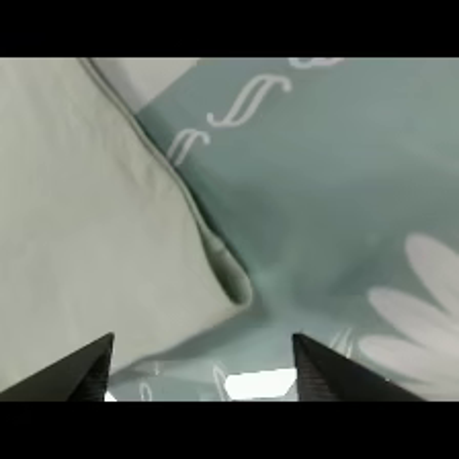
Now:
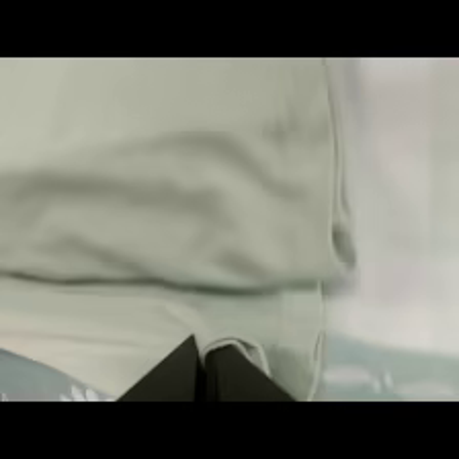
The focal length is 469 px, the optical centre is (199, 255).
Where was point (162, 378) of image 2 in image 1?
on the gripper
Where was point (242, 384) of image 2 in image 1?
on the gripper
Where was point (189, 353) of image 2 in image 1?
on the gripper
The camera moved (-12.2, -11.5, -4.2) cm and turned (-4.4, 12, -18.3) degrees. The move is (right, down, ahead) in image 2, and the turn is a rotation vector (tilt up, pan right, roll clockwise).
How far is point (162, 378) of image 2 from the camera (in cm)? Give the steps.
In image 1: it moves with the camera, so can't triangulate
Depth by eye ≈ 14.7 cm
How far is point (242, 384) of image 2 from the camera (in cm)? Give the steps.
In image 1: it moves with the camera, so can't triangulate
Depth by eye ≈ 14.3 cm
